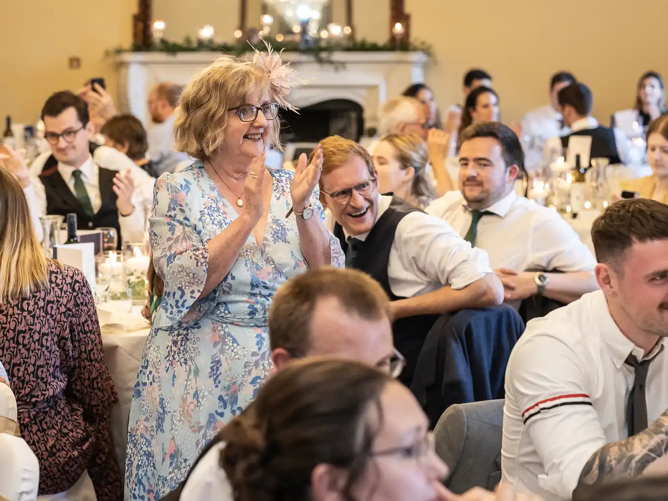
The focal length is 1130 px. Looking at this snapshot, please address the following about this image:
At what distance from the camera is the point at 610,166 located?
712 cm

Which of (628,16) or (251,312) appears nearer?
(251,312)

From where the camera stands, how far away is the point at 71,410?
330cm

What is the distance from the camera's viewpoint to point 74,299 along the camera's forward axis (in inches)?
128

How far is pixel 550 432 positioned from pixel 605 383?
8.7 inches

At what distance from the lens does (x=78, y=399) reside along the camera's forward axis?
3353mm

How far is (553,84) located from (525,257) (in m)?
5.52

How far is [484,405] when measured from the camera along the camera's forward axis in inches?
95.9

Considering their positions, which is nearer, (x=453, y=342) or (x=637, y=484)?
(x=637, y=484)

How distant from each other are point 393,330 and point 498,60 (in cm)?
763

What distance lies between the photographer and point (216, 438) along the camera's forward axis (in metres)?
1.50

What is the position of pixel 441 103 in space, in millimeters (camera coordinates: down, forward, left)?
(-1410, 10970, -1030)

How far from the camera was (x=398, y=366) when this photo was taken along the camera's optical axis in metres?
1.76

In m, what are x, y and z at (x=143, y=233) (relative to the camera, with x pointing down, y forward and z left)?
(-0.08, 5.09, 0.86)

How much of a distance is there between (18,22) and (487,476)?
9401 millimetres

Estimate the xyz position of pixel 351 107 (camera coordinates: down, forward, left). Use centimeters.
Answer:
(-139, 1107, -17)

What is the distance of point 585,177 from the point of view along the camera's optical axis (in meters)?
6.50

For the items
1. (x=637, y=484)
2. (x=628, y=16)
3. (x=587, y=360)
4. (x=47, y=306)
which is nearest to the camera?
(x=637, y=484)

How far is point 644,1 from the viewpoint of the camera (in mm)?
10792

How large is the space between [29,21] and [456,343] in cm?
860

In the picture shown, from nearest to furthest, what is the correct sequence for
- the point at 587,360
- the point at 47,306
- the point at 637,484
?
the point at 637,484
the point at 587,360
the point at 47,306

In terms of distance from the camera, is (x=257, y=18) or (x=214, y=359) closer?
(x=214, y=359)

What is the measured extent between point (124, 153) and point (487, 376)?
335 cm
